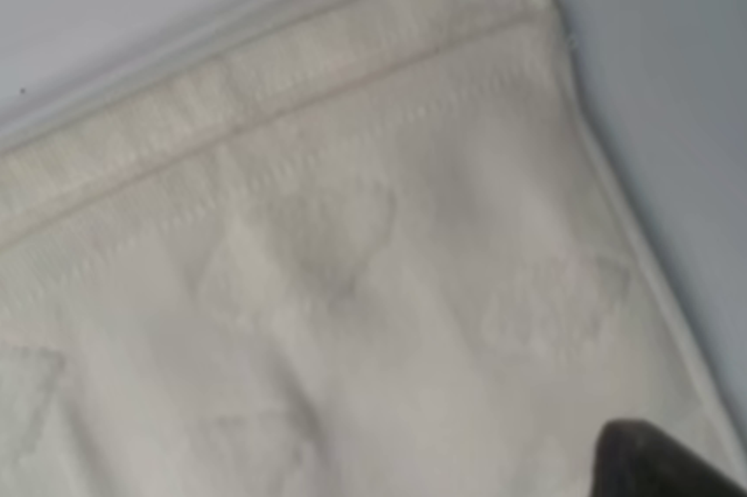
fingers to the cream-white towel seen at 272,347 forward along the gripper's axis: 12 centimeters
